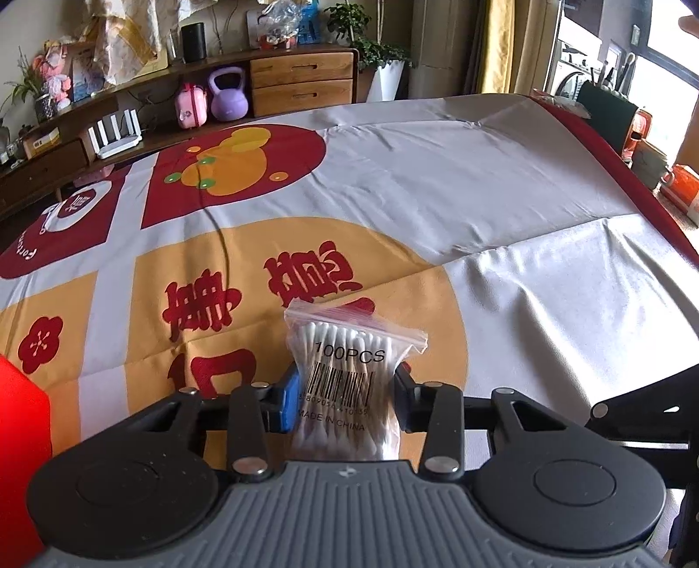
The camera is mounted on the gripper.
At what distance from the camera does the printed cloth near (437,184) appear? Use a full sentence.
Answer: In this image, the depth of the printed cloth near (437,184) is roughly 12.3 inches.
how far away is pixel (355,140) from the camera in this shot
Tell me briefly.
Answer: The range from the camera to pixel (355,140) is 14.7 inches.
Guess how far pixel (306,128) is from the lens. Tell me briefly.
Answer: By my estimate, pixel (306,128) is 15.8 inches from the camera.
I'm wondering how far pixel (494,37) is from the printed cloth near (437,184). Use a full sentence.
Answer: Measured in 3D, the distance from the printed cloth near (437,184) to pixel (494,37) is 60.6 inches.
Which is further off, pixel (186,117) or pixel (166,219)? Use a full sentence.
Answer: Of the two, pixel (186,117) and pixel (166,219), the farther is pixel (186,117).
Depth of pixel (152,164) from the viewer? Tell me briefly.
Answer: In camera coordinates, pixel (152,164) has a depth of 13.7 inches.
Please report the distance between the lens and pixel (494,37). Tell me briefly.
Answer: The z-distance from the camera to pixel (494,37) is 44.2 inches.
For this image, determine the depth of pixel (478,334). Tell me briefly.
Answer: Pixel (478,334) has a depth from the camera of 7.4 inches.
